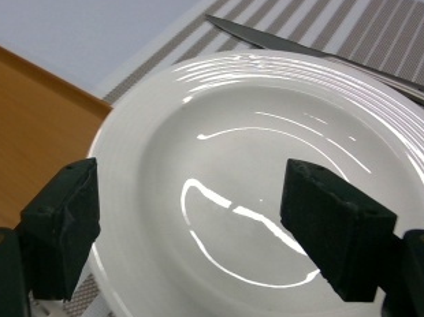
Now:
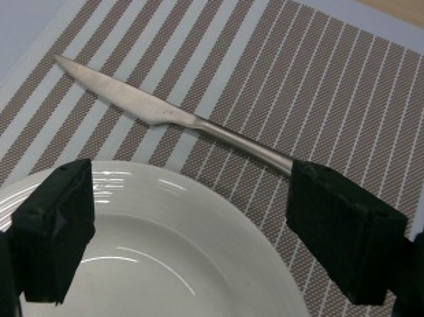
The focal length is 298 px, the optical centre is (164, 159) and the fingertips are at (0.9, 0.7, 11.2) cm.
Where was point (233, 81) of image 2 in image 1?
[350, 38]
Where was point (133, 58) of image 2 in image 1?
[266, 21]
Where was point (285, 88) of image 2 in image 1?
[397, 44]
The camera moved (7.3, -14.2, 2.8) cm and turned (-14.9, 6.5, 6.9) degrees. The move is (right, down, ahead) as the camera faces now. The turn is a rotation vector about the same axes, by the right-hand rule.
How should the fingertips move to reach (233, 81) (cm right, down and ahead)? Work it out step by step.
In image 1: (350, 38)
Lens distortion: small
Corrected for the turn = (350, 38) rotated by (14.9, -6.5, -6.9) degrees = (310, -76)
Parallax in y = -76 - 81 = -157 px
Pixels from centre = -76 - 159 = -235 px
Depth = (focal length * move down - pixels from centre * move ahead) / parallax = (298 * (-14.2) - (-235) * 2.8) / (-157) = (-4231.6 - (-658)) / (-157) = -3573.6 / (-157) = 22.8 cm
Right of the camera = (x - centre x) * depth / focal length = (233 - 164) * 22.8 / 298 = 5.3 cm
Down from the camera = (y - centre y) * depth / focal length = (81 - 159) * 22.8 / 298 = -6.0 cm
From the fingertips = (right, down, depth) - fingertips = (5.3, -6.0, 22.8) - (0.9, 0.7, 11.2) = (4.4, -6.7, 11.6) cm
Would closing now pinch that exact spot? no
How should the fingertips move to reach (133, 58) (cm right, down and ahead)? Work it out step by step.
In image 1: (266, 21)
Lens distortion: small
Corrected for the turn = (266, 21) rotated by (14.9, -6.5, -6.9) degrees = (220, -94)
Parallax in y = -94 - 58 = -152 px
Pixels from centre = -94 - 159 = -253 px
Depth = (focal length * move down - pixels from centre * move ahead) / parallax = (298 * (-14.2) - (-253) * 2.8) / (-152) = (-4231.6 - (-708.4)) / (-152) = -3523.2 / (-152) = 23.2 cm
Right of the camera = (x - centre x) * depth / focal length = (133 - 164) * 23.2 / 298 = -2.4 cm
Down from the camera = (y - centre y) * depth / focal length = (58 - 159) * 23.2 / 298 = -7.9 cm
From the fingertips = (right, down, depth) - fingertips = (-2.4, -7.9, 23.2) - (0.9, 0.7, 11.2) = (-3.3, -8.6, 12.0) cm
Would closing now pinch that exact spot? no
